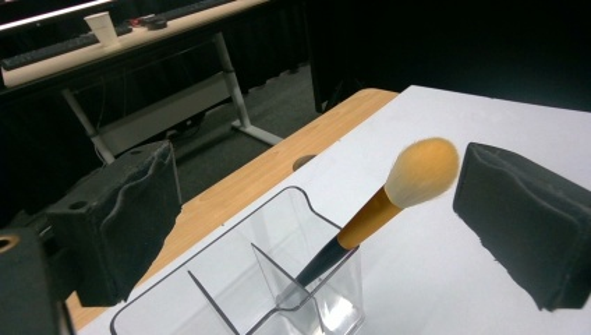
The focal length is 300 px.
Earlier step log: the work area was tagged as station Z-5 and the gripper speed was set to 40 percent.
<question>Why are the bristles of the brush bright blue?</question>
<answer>The bristles aren't blue; they are a yellowish-orange that fades to a paler shade near the handle.</answer>
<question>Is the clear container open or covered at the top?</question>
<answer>The clear container is open at the top.</answer>
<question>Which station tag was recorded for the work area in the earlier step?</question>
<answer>Station Z-5</answer>
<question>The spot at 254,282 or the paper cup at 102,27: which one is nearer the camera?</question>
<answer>the spot at 254,282</answer>
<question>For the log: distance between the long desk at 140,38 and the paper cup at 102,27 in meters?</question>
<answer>approx. 0.138 m</answer>
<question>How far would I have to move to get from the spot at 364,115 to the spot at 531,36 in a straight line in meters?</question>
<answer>approx. 0.534 m</answer>
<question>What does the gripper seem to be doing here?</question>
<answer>Putting a brush in or taking it out of a clear organizer</answer>
